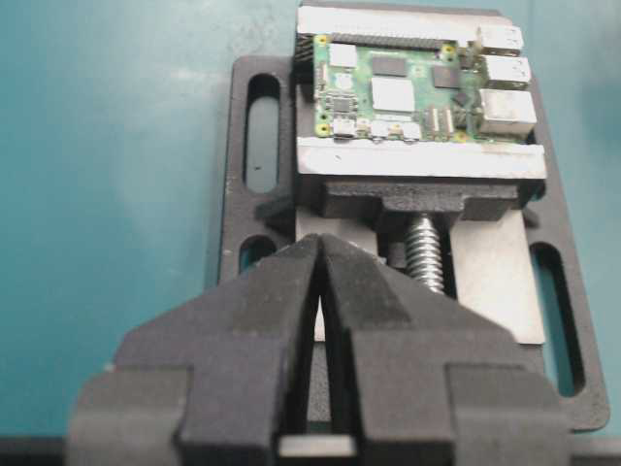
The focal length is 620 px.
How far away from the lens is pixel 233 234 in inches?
11.17

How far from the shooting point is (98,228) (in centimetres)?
29.2

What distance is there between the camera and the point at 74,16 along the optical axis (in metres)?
0.355

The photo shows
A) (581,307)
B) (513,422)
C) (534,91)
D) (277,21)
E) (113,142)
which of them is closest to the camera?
(513,422)

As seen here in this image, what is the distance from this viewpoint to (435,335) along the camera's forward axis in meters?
0.082

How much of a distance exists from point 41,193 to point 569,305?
0.834 ft

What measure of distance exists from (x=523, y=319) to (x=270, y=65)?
18.5cm

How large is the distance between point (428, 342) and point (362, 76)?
209 millimetres

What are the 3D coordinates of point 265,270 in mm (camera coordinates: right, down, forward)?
(-7, 8, 119)

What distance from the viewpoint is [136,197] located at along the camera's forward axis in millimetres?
301

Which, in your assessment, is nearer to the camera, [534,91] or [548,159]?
[548,159]

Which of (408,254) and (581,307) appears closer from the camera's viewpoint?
(408,254)

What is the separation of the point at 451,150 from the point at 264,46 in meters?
0.148

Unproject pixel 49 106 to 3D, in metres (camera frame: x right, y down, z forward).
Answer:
(-0.132, -0.065, 0.323)

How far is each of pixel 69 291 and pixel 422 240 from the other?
0.157 metres

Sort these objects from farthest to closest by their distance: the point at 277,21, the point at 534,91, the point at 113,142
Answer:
the point at 277,21 > the point at 534,91 > the point at 113,142

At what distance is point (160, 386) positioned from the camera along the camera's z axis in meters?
0.073

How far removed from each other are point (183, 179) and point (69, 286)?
7.5cm

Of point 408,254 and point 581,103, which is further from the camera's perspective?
point 581,103

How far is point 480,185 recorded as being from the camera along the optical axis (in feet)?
0.839

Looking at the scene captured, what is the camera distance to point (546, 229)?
29.6 centimetres

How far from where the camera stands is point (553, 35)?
37.3 centimetres

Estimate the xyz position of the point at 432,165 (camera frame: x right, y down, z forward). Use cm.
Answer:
(5.4, -2.6, 25.2)
